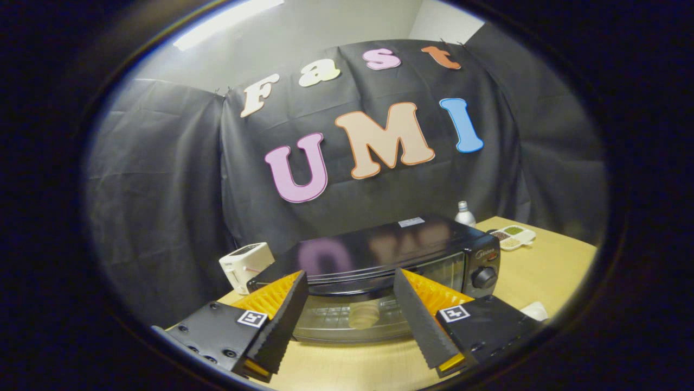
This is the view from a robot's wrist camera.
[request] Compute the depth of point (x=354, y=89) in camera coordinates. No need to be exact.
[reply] I'd estimate 66 cm.
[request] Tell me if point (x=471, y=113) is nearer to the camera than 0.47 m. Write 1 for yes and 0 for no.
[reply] 0
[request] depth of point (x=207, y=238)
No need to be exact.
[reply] Roughly 69 cm from the viewpoint.
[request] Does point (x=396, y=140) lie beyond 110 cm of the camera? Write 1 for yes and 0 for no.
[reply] 0
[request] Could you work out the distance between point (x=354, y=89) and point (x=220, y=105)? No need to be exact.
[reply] Approximately 98 cm.
